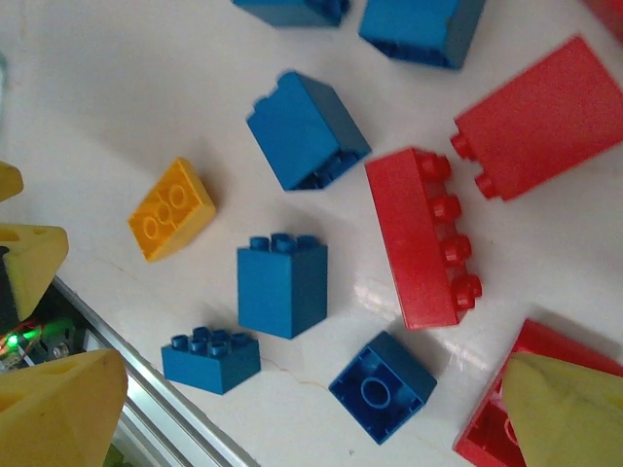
With the gripper opened to 1.7 cm, will the blue brick located at (384,386) fit between the fingers? True or false?
false
The red lego located at (416,209) width?
To fit around the red lego located at (416,209), the fingers should spread 2.8 cm.
Depth to the blue brick located at (384,386), please.
Looking through the camera, the blue brick located at (384,386) is about 16.3 cm away.
What would the red lego located at (416,209) measure tip to tip?
The longest visible dimension of the red lego located at (416,209) is 6.2 cm.
Does the small blue lego located at (282,269) or the red lego located at (416,209) sit farther from the camera?
Of the small blue lego located at (282,269) and the red lego located at (416,209), the more distant from the viewpoint is the small blue lego.
